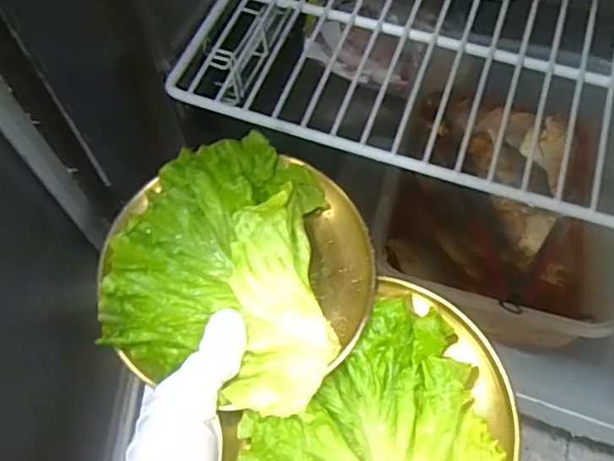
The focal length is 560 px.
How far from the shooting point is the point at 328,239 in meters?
0.361

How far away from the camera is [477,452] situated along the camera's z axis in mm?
294

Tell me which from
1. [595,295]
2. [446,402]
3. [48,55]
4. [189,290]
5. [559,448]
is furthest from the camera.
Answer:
[559,448]

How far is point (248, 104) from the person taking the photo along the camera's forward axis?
0.450 m

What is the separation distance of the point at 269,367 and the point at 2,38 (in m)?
0.254

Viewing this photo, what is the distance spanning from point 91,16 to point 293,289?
23.9 centimetres

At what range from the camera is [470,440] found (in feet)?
0.981

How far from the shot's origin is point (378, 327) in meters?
0.330

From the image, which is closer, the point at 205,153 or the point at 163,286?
the point at 163,286

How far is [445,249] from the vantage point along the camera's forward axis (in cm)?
62.9

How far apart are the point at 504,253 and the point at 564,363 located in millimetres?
130

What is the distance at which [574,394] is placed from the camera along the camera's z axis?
22.99 inches

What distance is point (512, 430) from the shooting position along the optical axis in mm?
293

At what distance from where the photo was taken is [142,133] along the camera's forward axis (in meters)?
0.488

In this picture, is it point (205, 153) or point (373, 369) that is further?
point (205, 153)

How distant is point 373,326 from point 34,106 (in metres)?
0.271

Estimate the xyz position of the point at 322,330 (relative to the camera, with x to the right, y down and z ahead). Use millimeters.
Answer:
(9, 57, 320)

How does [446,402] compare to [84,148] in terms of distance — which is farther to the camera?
[84,148]

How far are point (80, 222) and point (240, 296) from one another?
200 millimetres

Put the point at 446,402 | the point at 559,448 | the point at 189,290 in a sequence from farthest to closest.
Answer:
1. the point at 559,448
2. the point at 189,290
3. the point at 446,402

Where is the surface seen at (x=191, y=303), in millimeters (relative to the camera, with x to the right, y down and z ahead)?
(-69, 44, 332)

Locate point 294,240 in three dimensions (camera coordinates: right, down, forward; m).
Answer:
(-0.008, 0.006, 0.337)
